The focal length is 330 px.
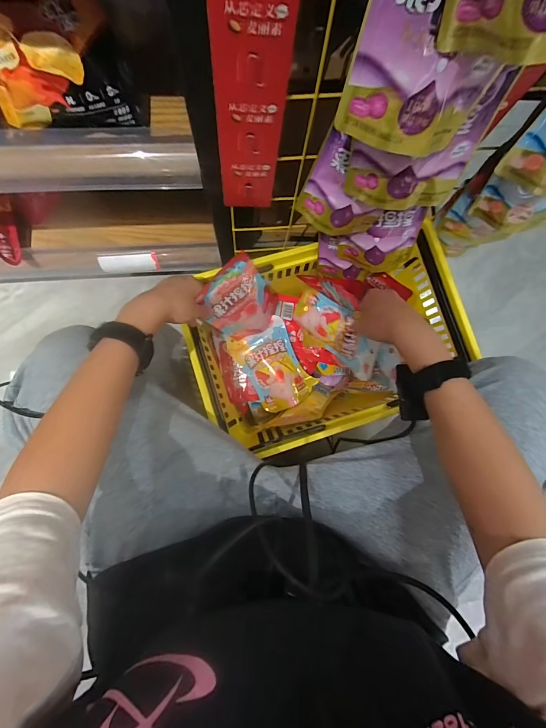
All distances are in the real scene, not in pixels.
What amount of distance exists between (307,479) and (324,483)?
2.2cm

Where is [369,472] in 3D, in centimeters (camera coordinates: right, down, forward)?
(11.9, 13.3, 40.4)

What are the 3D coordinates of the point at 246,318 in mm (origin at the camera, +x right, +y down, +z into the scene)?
(-45, -76, 552)

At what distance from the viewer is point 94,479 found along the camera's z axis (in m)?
0.284

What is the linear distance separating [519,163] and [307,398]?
43.2 centimetres

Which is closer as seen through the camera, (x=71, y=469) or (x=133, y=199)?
(x=71, y=469)

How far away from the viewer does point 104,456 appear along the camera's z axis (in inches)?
11.71

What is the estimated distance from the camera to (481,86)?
0.775ft

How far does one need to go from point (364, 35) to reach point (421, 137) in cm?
7.7

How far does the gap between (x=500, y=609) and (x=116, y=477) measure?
37.6cm

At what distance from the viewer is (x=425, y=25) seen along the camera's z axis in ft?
0.640

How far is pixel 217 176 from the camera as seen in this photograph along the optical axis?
384 mm

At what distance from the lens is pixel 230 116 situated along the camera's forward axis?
0.990ft

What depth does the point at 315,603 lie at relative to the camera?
11.01 inches

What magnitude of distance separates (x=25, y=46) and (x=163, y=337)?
46.7cm

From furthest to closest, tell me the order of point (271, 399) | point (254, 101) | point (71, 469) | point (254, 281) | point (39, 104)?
point (271, 399) > point (254, 281) > point (39, 104) > point (254, 101) > point (71, 469)

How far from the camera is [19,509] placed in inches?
8.88

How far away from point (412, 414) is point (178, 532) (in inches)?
12.51

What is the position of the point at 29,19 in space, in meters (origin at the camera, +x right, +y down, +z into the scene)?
(-0.204, -0.289, 0.276)

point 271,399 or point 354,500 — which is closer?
point 354,500

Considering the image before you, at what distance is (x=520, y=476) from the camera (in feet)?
0.924

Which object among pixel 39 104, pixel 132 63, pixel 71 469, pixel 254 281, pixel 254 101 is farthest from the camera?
pixel 254 281
